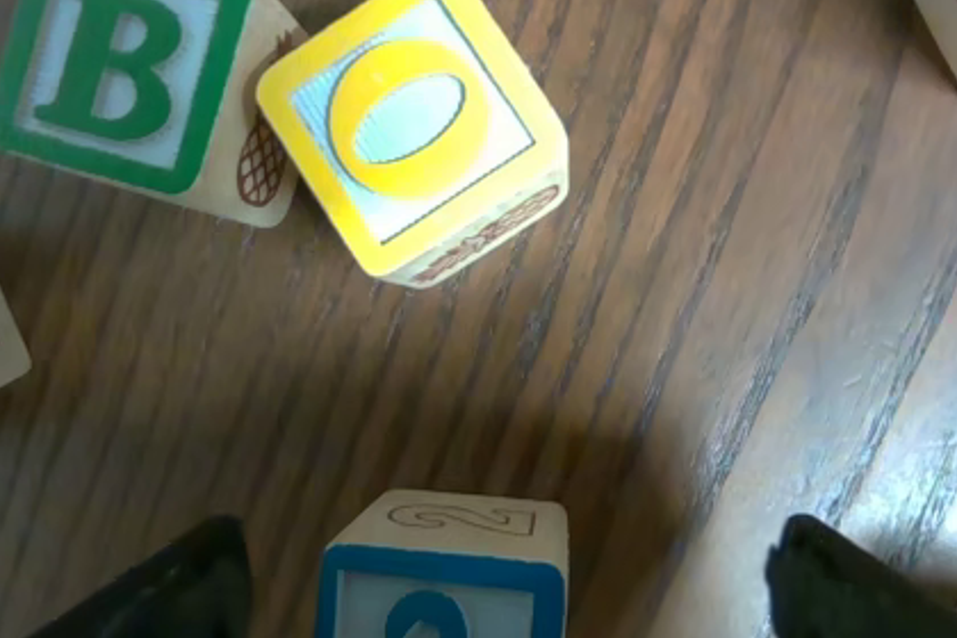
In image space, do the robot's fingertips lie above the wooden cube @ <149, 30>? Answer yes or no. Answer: No.
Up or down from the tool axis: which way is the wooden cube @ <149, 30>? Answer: Up.
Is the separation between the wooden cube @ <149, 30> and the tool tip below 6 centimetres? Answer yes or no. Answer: No.
